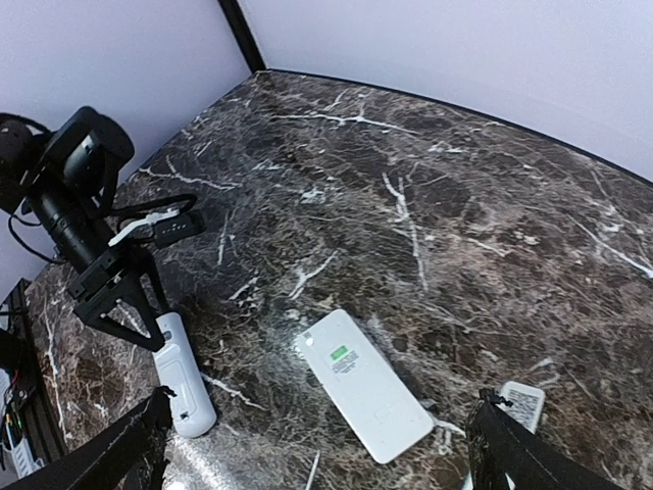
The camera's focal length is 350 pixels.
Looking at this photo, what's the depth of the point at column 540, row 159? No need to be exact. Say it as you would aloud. Thirty-seven centimetres.
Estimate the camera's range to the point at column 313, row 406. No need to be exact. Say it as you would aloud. Twenty-eight centimetres.
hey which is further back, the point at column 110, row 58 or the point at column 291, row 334 The point at column 110, row 58.
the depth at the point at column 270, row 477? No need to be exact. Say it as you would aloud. Twenty-six centimetres.
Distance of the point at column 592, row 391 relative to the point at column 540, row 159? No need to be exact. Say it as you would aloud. Twenty-eight centimetres.
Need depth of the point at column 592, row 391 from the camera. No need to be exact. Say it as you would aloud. Twenty-one centimetres.
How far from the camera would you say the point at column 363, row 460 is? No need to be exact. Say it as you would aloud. Twenty-five centimetres.
